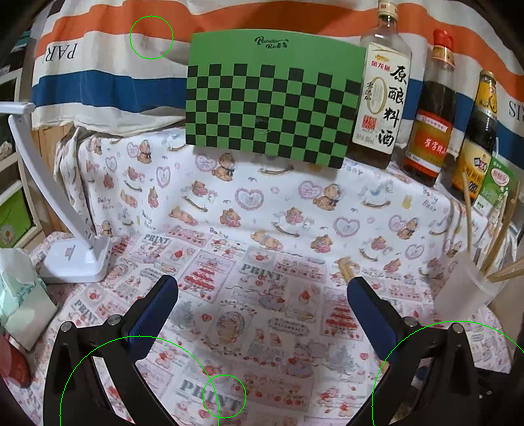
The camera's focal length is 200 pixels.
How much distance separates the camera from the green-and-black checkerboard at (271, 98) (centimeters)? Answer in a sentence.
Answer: In this image, the depth of the green-and-black checkerboard at (271, 98) is roughly 16.4 cm.
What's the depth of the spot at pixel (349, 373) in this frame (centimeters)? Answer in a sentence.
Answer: From the viewpoint of this photo, the spot at pixel (349, 373) is 14.2 cm away.
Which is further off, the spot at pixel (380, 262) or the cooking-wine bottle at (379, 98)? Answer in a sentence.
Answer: Seen from the camera, of the spot at pixel (380, 262) and the cooking-wine bottle at (379, 98) the further one is the spot at pixel (380, 262).
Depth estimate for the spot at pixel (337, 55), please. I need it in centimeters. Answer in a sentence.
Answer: From the viewpoint of this photo, the spot at pixel (337, 55) is 12.6 cm away.
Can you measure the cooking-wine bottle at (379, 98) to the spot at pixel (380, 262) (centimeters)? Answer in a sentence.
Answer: The spot at pixel (380, 262) lies at a distance from the cooking-wine bottle at (379, 98) of about 23.3 cm.
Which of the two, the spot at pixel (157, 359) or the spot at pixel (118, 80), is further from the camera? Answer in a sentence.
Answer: Between the spot at pixel (157, 359) and the spot at pixel (118, 80), the more distant from the lens is the spot at pixel (118, 80).
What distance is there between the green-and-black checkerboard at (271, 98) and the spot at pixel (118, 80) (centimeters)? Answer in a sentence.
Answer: The spot at pixel (118, 80) lies at a distance from the green-and-black checkerboard at (271, 98) of about 25.7 cm.
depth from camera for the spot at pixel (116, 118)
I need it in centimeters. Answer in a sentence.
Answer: The z-distance from the camera to the spot at pixel (116, 118) is 22.3 cm.
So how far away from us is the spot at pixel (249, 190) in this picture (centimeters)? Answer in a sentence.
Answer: The camera sees the spot at pixel (249, 190) at a depth of 24.7 cm.
